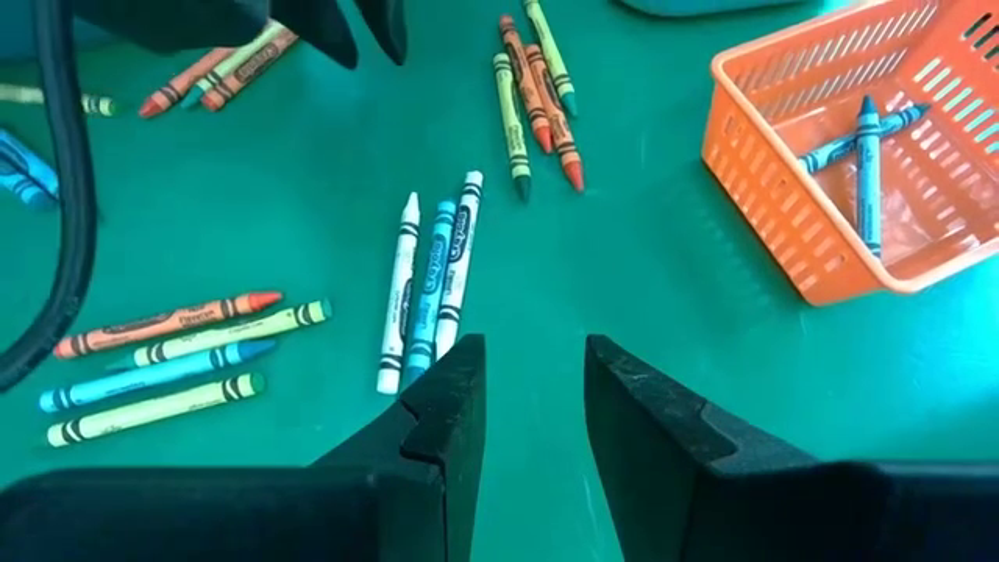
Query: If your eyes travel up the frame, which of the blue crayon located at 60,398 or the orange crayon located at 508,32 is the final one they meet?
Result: The orange crayon
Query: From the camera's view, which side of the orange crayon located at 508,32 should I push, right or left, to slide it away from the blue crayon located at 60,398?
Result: Left
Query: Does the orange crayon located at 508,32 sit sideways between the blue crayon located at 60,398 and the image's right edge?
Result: Yes
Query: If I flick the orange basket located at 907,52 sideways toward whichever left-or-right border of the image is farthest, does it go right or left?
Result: Left
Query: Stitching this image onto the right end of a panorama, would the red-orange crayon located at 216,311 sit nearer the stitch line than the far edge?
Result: Yes
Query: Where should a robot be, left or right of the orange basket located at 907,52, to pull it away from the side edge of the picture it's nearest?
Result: Left
